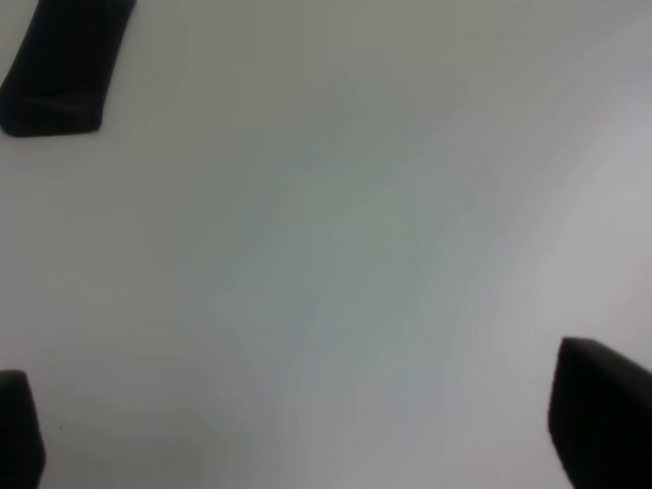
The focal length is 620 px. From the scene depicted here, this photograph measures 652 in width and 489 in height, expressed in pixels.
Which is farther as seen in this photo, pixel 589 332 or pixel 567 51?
pixel 567 51

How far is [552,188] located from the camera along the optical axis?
1.453ft

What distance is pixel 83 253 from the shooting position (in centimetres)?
41.4

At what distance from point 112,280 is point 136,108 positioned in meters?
0.152

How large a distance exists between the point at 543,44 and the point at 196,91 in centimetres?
28.7

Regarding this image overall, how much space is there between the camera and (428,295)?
0.397m

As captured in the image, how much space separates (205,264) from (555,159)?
10.29 inches

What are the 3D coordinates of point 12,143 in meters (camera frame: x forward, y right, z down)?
(0.463, -0.235, -0.084)

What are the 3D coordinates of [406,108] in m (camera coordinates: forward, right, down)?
(0.484, 0.058, -0.115)

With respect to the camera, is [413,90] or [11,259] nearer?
[11,259]

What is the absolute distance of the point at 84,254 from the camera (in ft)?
1.355

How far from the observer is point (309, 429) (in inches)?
13.84

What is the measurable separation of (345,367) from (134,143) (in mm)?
234

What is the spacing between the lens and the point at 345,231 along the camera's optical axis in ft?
1.390

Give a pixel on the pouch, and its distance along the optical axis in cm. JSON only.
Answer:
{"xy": [56, 71], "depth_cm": 46.5}

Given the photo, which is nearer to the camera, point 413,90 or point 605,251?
point 605,251

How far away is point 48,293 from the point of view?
0.398 m

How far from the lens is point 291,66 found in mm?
508
